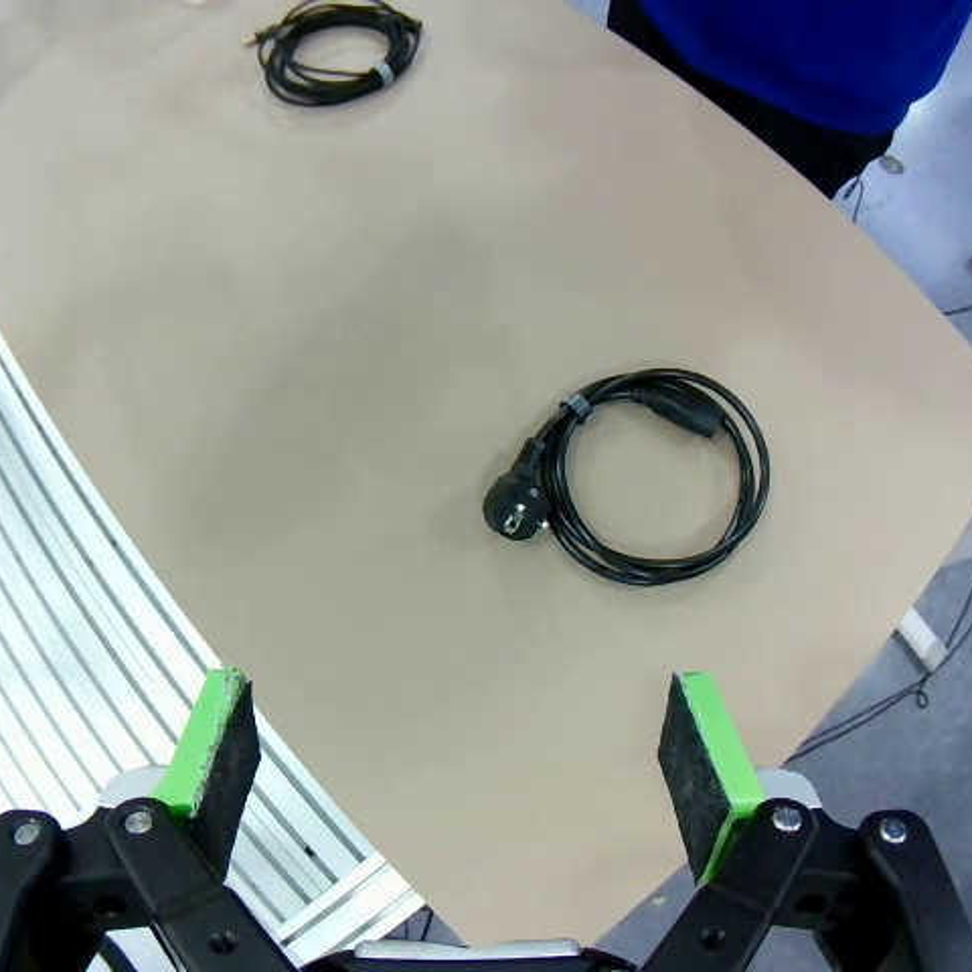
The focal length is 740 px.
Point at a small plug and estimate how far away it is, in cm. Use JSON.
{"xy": [517, 507], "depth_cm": 43.5}
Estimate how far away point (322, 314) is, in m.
0.510
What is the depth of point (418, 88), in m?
0.565
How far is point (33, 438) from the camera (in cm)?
65.4
